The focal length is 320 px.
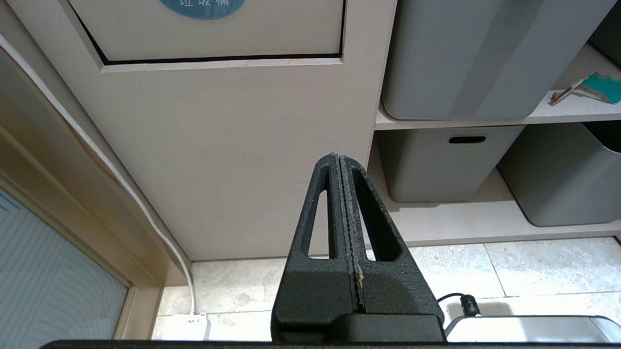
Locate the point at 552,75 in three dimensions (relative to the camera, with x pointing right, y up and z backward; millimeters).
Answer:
(329, 140, -424)

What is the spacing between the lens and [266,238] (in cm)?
70.0

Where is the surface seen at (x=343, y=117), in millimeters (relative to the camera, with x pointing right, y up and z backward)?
(47, 86, -445)

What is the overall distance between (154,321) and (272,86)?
67.1 centimetres

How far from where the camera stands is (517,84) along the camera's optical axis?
43.3 centimetres

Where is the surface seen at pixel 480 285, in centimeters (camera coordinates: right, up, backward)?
(41.6, -26.3, -76.6)

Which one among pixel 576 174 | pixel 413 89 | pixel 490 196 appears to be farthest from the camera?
pixel 490 196

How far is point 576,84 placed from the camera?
50.7 cm

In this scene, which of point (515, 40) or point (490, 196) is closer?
point (515, 40)

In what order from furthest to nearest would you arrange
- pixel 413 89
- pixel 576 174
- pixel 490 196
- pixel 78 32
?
pixel 490 196, pixel 576 174, pixel 413 89, pixel 78 32

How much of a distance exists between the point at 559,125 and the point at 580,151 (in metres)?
0.075

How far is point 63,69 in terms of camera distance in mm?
375

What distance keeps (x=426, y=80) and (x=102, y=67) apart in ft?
1.354

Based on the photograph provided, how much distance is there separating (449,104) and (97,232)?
0.633 m

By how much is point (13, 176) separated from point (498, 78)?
2.177 ft

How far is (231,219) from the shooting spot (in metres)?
0.630

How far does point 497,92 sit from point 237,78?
1.177 feet

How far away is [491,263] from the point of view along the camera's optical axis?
31.55 inches

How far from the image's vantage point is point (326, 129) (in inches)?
18.13

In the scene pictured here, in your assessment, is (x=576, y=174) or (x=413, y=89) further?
(x=576, y=174)

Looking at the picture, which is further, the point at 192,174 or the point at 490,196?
the point at 490,196

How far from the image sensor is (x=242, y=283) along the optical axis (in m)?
0.781

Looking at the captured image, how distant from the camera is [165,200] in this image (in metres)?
0.569
